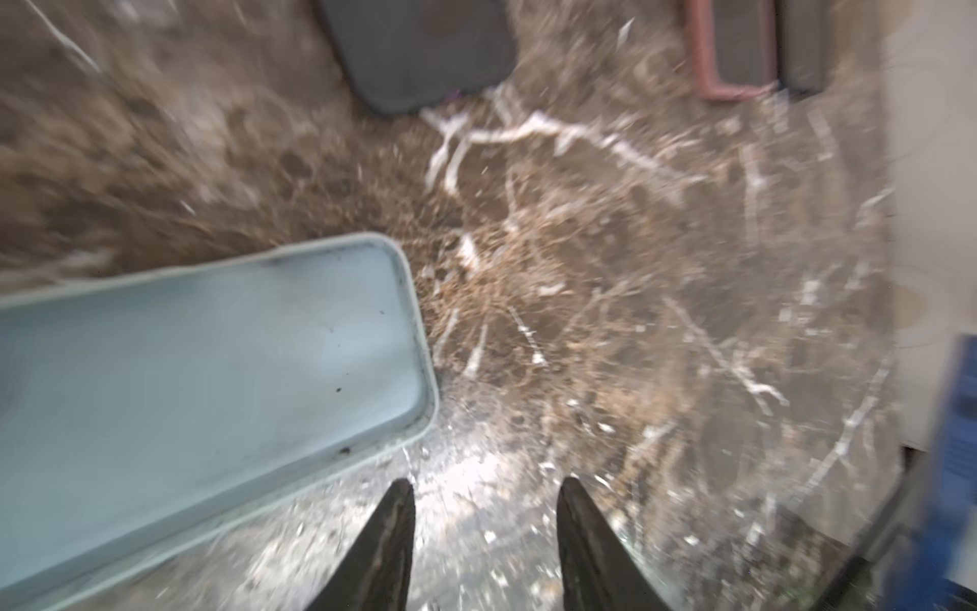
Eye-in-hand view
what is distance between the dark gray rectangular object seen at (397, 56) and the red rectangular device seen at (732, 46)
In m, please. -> Roughly 0.224 m.
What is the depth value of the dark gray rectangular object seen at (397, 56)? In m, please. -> Close to 0.125 m.
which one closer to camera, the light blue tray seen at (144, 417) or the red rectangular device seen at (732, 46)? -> The light blue tray, by the look of it.
